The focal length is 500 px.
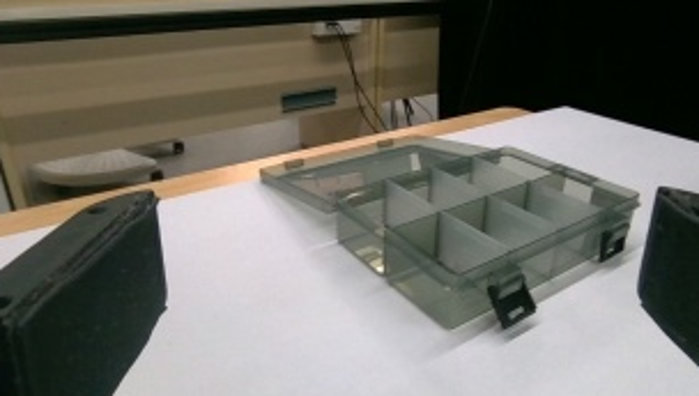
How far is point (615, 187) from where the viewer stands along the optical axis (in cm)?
38.7

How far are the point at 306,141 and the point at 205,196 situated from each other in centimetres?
179.3

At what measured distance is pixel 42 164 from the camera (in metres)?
1.418

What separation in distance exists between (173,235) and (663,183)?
1.513ft

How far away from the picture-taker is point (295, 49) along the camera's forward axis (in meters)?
1.527

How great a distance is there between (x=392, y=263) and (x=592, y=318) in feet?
0.413

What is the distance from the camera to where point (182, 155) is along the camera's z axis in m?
2.121

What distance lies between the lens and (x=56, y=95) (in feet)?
4.071

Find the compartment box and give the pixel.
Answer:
(486, 235)

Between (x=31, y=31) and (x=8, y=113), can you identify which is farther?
(x=8, y=113)

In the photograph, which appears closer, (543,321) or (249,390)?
(249,390)

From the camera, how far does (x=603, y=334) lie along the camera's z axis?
0.294m

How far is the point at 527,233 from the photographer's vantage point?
13.62 inches

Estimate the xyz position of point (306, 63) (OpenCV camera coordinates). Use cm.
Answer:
(-13.4, -42.6, 156.3)

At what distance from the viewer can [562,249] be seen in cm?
33.2

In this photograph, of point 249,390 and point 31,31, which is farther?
point 31,31

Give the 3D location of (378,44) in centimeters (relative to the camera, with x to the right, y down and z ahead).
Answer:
(9.4, -50.2, 161.9)

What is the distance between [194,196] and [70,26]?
692 millimetres
